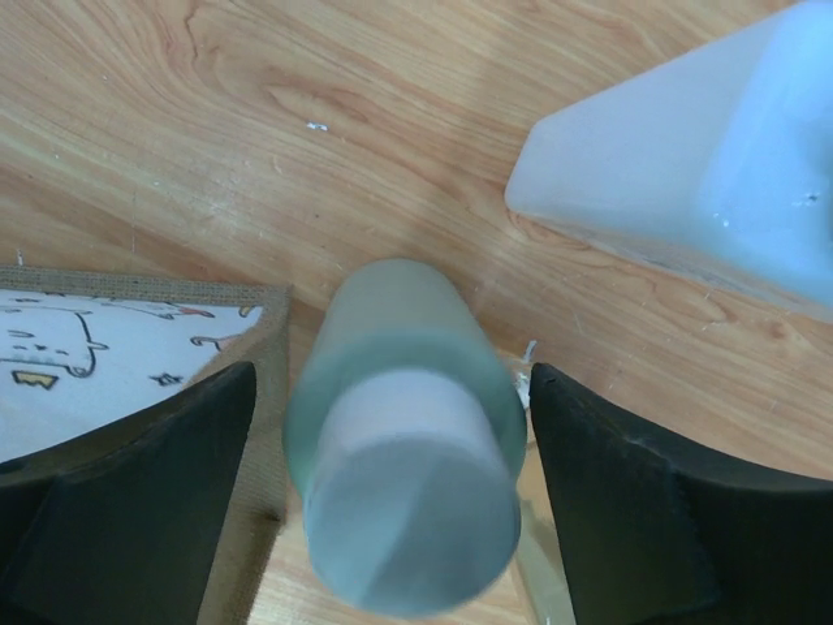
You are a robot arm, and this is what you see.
> How far apart sideways are the gripper tips and the white translucent bottle located at <703, 149>, and in what direction? Answer in a sentence.
Taken left-right from the claw, the white translucent bottle located at <703, 149> is located 6.0 cm to the right.
> Fingertips to the upright pale green bottle located at <405, 500>: how far? Answer in a sentence.
The upright pale green bottle located at <405, 500> lies roughly 5.3 cm from the fingertips.
